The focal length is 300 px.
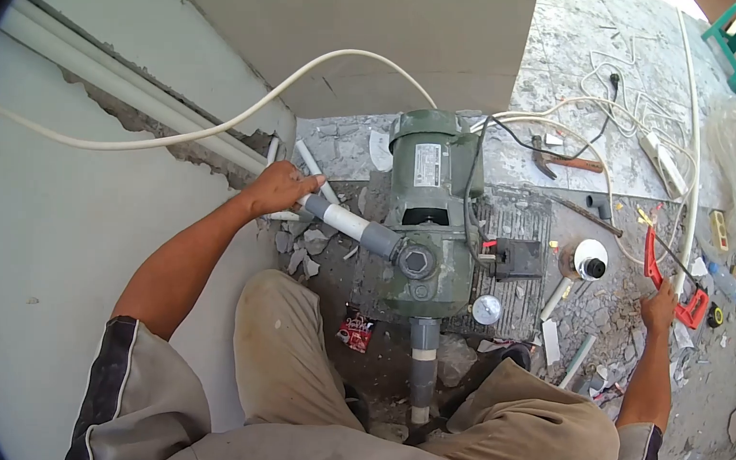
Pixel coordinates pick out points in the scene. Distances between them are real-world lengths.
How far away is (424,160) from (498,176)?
306mm

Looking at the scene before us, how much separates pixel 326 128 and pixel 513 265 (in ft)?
2.094

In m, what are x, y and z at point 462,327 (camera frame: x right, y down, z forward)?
(0.195, 0.205, 0.572)

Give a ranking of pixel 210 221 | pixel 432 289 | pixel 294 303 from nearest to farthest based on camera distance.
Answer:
pixel 210 221, pixel 432 289, pixel 294 303

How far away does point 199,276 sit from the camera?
1.099 ft

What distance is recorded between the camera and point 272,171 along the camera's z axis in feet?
1.410

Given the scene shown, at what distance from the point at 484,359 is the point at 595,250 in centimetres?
37.6

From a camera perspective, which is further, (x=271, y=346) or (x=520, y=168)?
(x=520, y=168)

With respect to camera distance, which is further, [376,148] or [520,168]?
[376,148]

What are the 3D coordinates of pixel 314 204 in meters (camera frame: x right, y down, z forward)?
(-0.083, -0.039, 0.452)

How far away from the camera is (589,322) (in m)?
0.558

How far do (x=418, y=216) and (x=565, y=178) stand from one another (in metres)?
0.440

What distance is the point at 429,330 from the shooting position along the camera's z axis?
481 millimetres

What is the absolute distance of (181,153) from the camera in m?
0.467

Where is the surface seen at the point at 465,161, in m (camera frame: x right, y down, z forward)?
(0.156, -0.112, 0.454)

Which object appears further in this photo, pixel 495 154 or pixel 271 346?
pixel 495 154

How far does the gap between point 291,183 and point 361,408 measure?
1.891 ft

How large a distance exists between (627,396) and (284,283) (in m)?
0.656

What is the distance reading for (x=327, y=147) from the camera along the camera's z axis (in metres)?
0.810

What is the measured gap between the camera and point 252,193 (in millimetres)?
395

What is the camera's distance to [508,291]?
554 mm

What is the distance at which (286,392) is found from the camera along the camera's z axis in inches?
17.85

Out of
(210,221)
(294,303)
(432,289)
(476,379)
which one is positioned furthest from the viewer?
(476,379)
